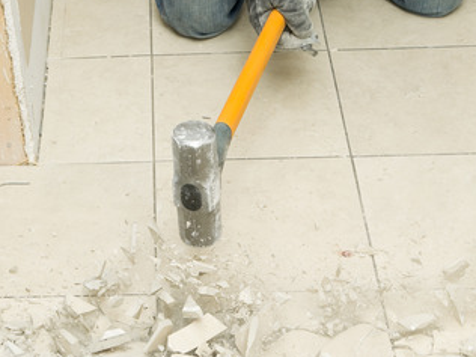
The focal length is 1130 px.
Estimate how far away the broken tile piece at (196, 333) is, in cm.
169.9
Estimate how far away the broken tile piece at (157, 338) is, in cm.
169.2
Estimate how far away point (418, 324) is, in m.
1.74
